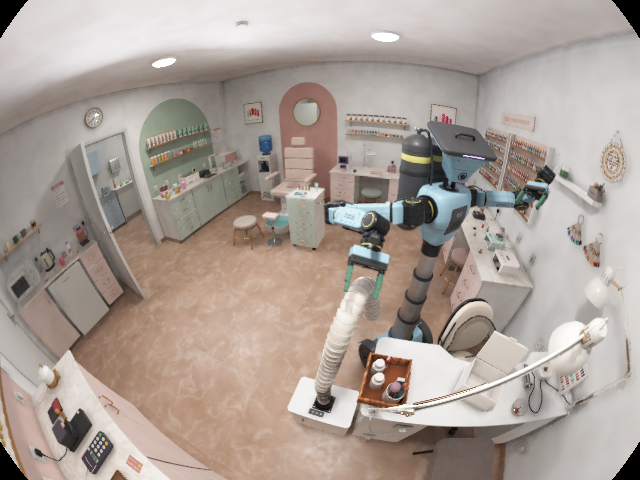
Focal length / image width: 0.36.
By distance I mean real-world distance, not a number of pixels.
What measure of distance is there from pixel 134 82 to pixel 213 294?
317.1 cm

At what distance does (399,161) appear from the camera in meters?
3.70

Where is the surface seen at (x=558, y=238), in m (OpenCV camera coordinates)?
(1.728, -0.011, 1.000)

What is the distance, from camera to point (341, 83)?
128.61 inches

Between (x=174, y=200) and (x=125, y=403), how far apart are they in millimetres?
2902

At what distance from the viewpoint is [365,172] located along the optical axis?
3625 millimetres

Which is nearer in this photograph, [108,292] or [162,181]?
[108,292]

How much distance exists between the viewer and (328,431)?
1.18 metres

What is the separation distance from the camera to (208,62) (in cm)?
218.7

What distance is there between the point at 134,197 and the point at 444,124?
626.8 centimetres

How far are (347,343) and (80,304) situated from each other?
313.2 cm

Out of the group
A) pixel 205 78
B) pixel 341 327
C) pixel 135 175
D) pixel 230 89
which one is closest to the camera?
pixel 341 327

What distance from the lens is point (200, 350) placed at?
1792 mm

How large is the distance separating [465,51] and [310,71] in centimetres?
264.8

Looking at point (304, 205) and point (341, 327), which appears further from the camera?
point (304, 205)

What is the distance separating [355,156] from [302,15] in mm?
2833

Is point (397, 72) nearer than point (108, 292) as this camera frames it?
No

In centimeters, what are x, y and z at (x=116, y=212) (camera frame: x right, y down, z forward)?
(-482.2, -65.2, 385.5)

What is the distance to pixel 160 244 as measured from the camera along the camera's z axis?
3.37 metres

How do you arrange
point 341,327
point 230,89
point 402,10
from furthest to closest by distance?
point 230,89
point 402,10
point 341,327

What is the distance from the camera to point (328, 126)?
377.4cm

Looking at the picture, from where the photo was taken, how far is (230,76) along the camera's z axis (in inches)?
137.34

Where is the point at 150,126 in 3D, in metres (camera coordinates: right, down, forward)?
(-2.755, -1.845, 2.659)
